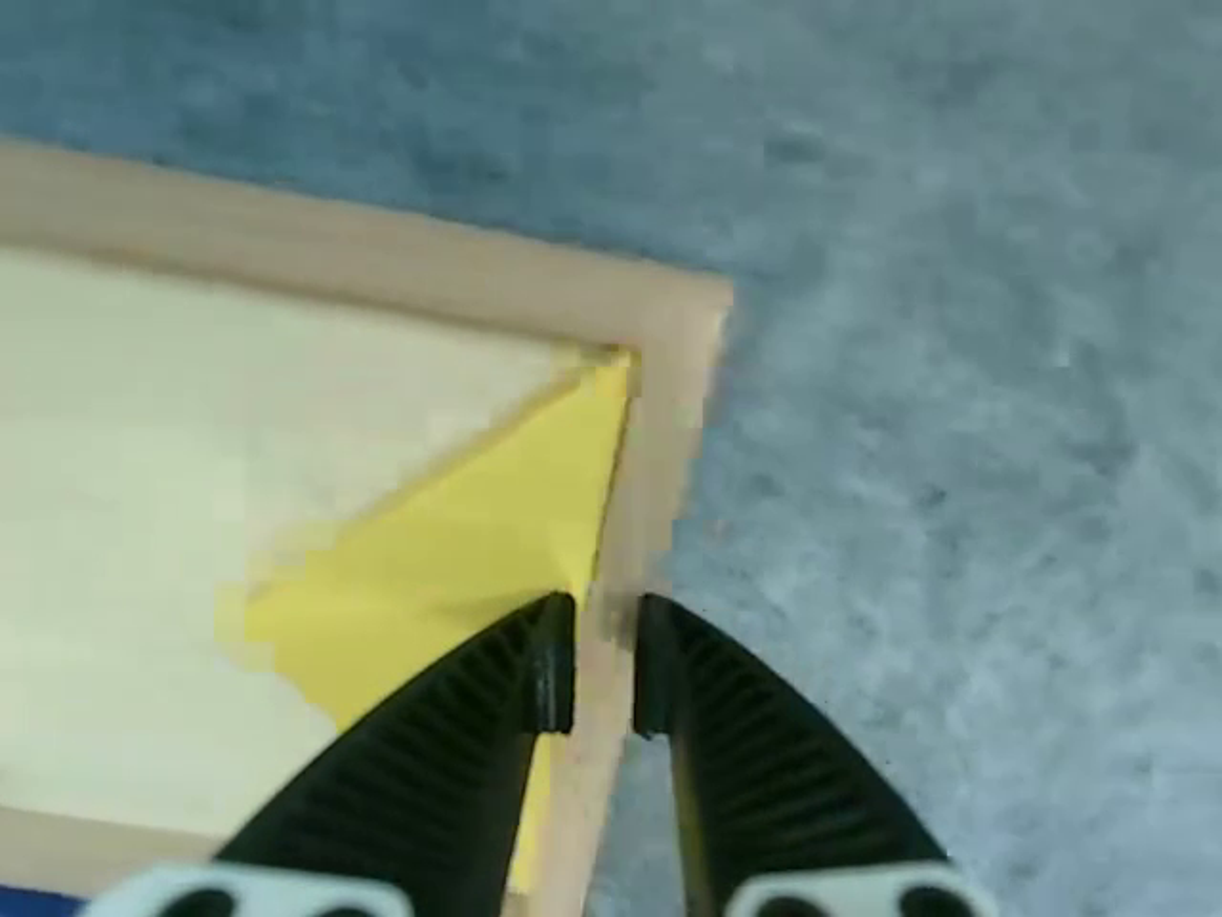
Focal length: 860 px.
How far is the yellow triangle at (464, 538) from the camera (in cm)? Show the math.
True span ≈ 2.1 cm
Edges: (426, 480), (510, 607)
Span in pixels = √((510 − 426)² + (607 − 480)²) = 152 px
Depth = focal length × true span ÷ span in pixels = 860 × 2.1 ÷ 152 = 11.9 cm
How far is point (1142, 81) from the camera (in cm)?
9.5
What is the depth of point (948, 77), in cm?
9.5
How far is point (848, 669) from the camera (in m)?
0.13
